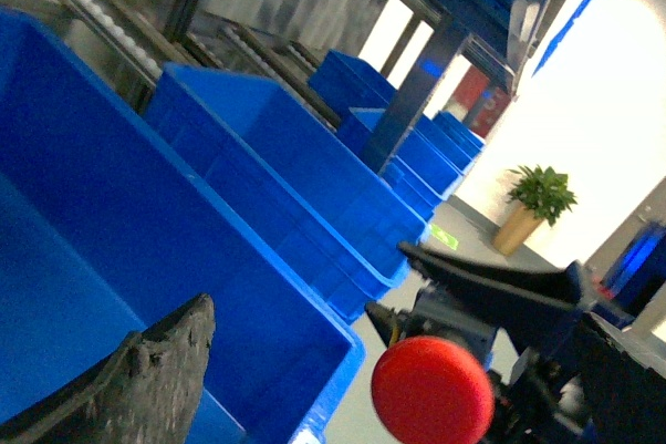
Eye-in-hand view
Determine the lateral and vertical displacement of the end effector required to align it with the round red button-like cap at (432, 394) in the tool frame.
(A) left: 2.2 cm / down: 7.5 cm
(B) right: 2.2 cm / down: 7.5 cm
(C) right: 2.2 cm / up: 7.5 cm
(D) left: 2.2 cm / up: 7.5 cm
B
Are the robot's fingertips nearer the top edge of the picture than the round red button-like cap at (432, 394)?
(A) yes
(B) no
A
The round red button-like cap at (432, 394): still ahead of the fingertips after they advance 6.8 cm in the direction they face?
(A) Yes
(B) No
B
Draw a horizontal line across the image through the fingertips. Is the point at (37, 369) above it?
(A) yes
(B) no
B
